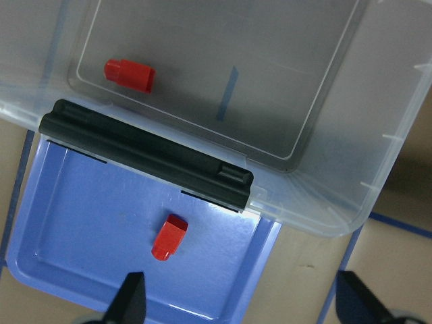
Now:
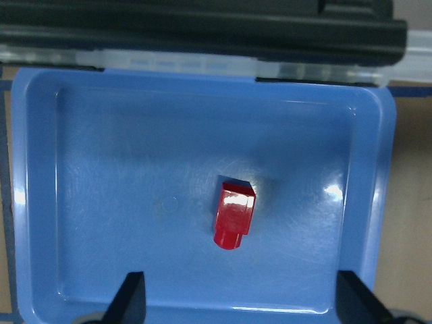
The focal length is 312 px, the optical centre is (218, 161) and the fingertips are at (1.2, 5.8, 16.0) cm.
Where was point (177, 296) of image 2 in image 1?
[116, 280]
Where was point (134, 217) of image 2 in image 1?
[103, 219]
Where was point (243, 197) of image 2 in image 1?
[177, 230]
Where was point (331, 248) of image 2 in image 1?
[228, 278]
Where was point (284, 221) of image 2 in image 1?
[203, 251]
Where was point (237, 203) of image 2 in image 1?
[172, 232]
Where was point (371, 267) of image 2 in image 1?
[247, 299]
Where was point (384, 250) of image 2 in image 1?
[262, 290]
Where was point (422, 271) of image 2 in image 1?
[284, 311]
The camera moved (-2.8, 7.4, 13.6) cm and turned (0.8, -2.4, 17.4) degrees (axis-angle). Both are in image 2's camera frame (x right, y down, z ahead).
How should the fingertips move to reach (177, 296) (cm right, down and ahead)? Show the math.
Same point in image 1: (116, 280)
Lens distortion: small, but the point shifts too little to triangulate reliably
Depth ≈ 31.9 cm
Right of the camera = (x - centre x) · depth / focal length = (177 - 218) · 31.9 / 312 = -4.2 cm
Down from the camera = (y - centre y) · depth / focal length = (296 - 161) · 31.9 / 312 = 13.8 cm
Offset = (right, down, depth) - fingertips = (-4.2, 13.8, 31.9) - (1.2, 5.8, 16.0) = (-5.4, 8.0, 15.9) cm
Between the fingers? no
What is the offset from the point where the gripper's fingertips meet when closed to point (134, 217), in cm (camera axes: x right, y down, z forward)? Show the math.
Same point in image 1: (103, 219)
Lens distortion: small
Without the rotation = (103, 219) rotated by (-0.8, 2.4, -17.4) degrees = (140, 252)
Disparity in y = 252 - 217 = 35 px
Pixels from centre = 252 - 161 = 91 px
Depth = (focal length · move down - pixels from centre · move ahead) / disparity = (312 · 7.4 - 91 · 13.6) / 35 = (2308.8 - 1237.6) / 35 = 1071.2 / 35 = 30.6 cm
Right of the camera = (x - centre x) · depth / focal length = (134 - 218) · 30.6 / 312 = -8.2 cm
Down from the camera = (y - centre y) · depth / focal length = (217 - 161) · 30.6 / 312 = 5.5 cm
Offset = (right, down, depth) - fingertips = (-8.2, 5.5, 30.6) - (1.2, 5.8, 16.0) = (-9.4, -0.3, 14.6) cm
Between the fingers? no
